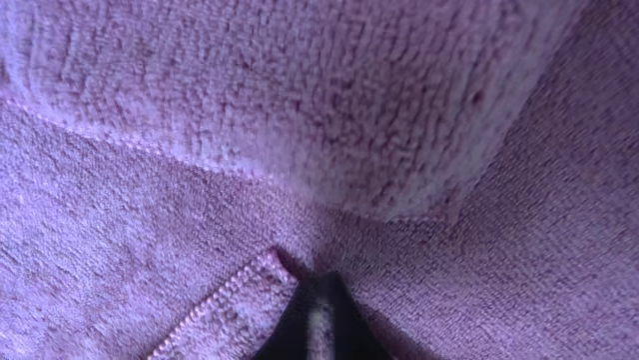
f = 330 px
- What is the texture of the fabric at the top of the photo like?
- Fuzzy and ribbed, like a towel
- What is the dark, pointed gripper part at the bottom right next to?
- A corner of stitched fabric
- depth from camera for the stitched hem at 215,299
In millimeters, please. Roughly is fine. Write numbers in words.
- one hundred eight millimetres
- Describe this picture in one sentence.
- A close-up shows purple-pink, towel-like fabric in overlapping layers with stitched edges, with a dark gripper tip at the bottom.
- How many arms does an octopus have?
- An octopus has eight arms.
